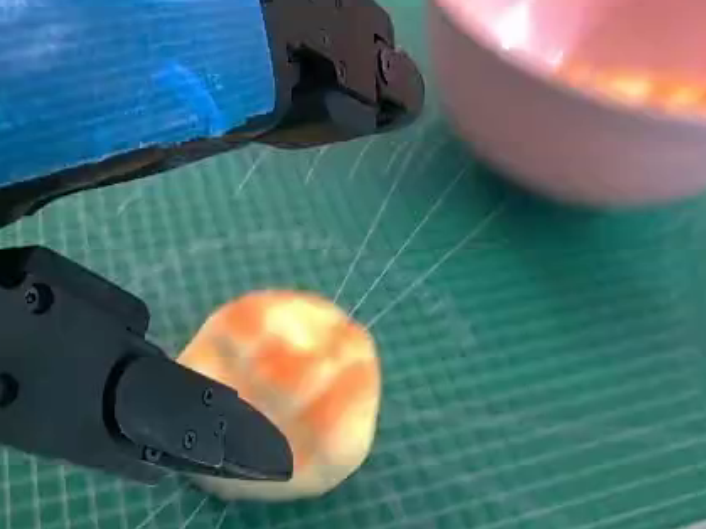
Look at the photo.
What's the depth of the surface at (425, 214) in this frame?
13.4 inches.
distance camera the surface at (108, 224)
11.9 inches.
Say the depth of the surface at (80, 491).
8.7 inches.
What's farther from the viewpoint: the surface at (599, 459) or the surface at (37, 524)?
The surface at (599, 459).
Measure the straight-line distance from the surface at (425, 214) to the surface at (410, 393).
4.1 inches.
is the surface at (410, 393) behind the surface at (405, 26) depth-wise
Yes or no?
No.
